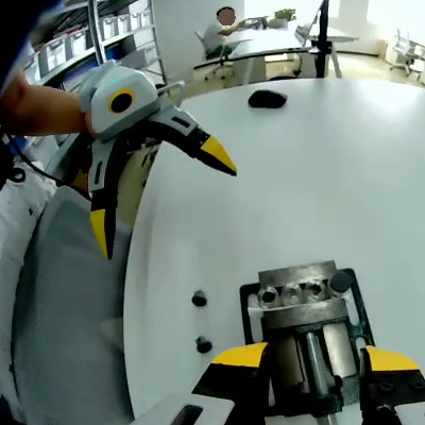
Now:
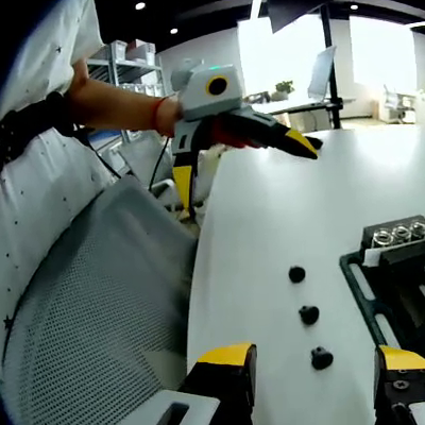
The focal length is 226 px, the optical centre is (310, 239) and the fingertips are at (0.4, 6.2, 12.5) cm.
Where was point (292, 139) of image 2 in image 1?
[209, 154]
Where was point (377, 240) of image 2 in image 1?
[262, 298]
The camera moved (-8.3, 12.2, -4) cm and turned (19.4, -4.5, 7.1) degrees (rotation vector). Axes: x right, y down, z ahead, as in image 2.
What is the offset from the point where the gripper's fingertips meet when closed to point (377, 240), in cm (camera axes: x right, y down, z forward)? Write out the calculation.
Same point in image 1: (262, 298)
Lens distortion: small
With the camera's turn undone = (262, 298) rotated by (-19.4, 4.5, -7.1) degrees = (288, 396)
Shift in y = 396 − 240 = 156 px
Pixels from centre = 396 − 239 = 157 px
Depth = (focal length × move down − pixels from centre × move ahead) ÷ shift = (226 × 12.2 − 157 × (-4)) ÷ 156 = (2757.2 − (-628)) ÷ 156 = 3385.2 ÷ 156 = 21.7 cm
Right of the camera ≈ 6.7 cm
Down from the camera ≈ 0.1 cm
From the fingertips = (right, down, depth) − fingertips = (6.7, 0.1, 21.7) − (0.4, 6.2, 12.5) = (6.3, -6.1, 9.2) cm
Would closing now pinch that exact spot? no
